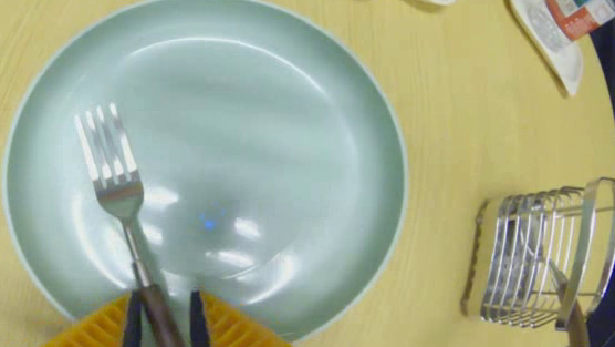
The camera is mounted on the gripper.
The z-distance from the camera to the metal fork at 116,172 is 0.154 metres.
In this image, the depth of the surface at 142,190 is roughly 0.158 metres.
Comparing the surface at 334,83 with the surface at 278,300, the object at greater depth is the surface at 334,83.
